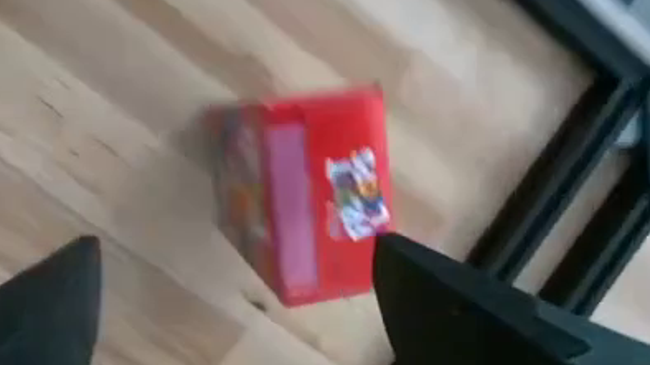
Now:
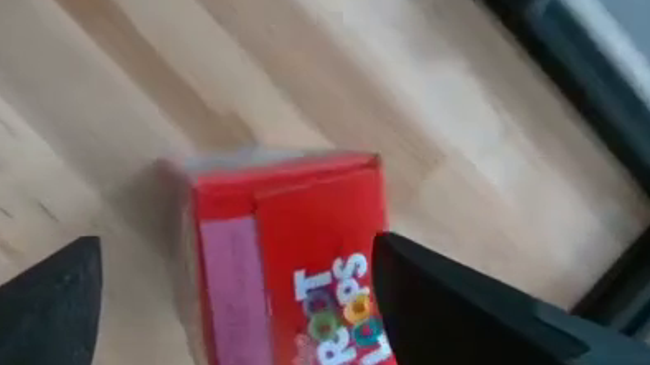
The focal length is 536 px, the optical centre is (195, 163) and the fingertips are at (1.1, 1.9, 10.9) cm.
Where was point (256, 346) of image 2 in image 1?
[301, 212]
